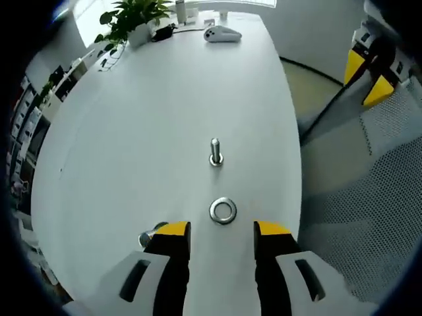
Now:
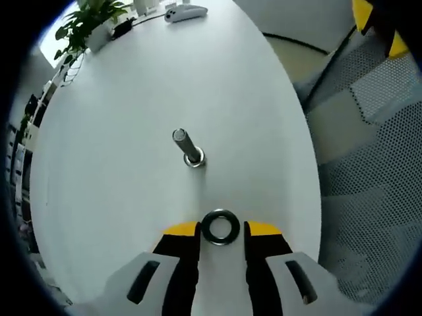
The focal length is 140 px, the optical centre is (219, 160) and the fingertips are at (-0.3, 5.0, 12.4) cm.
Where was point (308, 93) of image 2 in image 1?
[307, 128]
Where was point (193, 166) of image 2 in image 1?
[213, 164]
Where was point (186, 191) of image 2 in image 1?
[204, 182]
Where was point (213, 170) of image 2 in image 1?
[227, 170]
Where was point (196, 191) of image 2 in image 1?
[211, 184]
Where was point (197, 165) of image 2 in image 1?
[216, 165]
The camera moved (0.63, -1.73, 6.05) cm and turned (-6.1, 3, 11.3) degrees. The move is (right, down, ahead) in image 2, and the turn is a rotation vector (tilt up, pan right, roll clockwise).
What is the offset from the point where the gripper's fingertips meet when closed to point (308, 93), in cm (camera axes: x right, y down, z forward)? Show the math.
Match in image 1: (307, 128)
Lens distortion: too large to triangulate
Depth ≈ 14.9 cm
Right of the camera ≈ 12.4 cm
Down from the camera ≈ -9.4 cm
Offset = (right, down, depth) − fingertips = (12.4, -9.4, 14.9) − (-0.3, 5.0, 12.4) = (12.7, -14.4, 2.5) cm
Is that point where the fingertips would close? no
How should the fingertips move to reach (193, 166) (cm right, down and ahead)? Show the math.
Match in image 1: (213, 164)
Lens distortion: small
With the camera's turn undone = (213, 164) rotated by (6.1, -3, -11.3) degrees = (205, 151)
Shift in y = 151 − 166 = -15 px
Pixels from centre = 151 − 160 = -9 px
Depth = (focal length × move down − pixels from centre × move ahead) ÷ shift = (140 × (-1.73) − (-9) × 6.05) ÷ (-15) = (-242.2 − (-54.45)) ÷ (-15) = -187.75 ÷ (-15) = 12.5 cm
Right of the camera = (x − centre x) × depth ÷ focal length = (193 − 219) × 12.5 ÷ 140 = -2.3 cm
Down from the camera = (y − centre y) × depth ÷ focal length = (166 − 160) × 12.5 ÷ 140 = 0.5 cm
Offset = (right, down, depth) − fingertips = (-2.3, 0.5, 12.5) − (-0.3, 5.0, 12.4) = (-2.0, -4.5, 0.1) cm
Is that point where the fingertips would close? no
